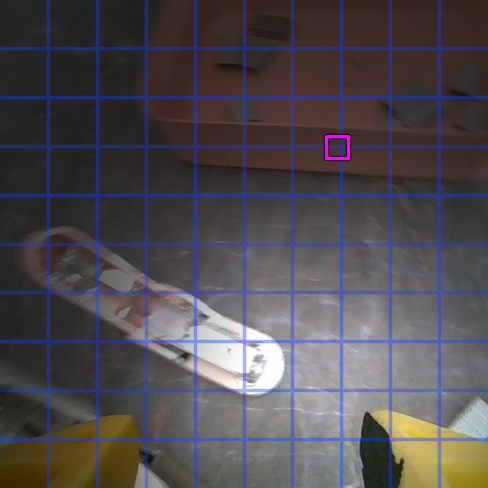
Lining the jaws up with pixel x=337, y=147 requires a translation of 1.6 inches to the right and 1.4 inches up.
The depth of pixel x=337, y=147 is 7.8 inches.
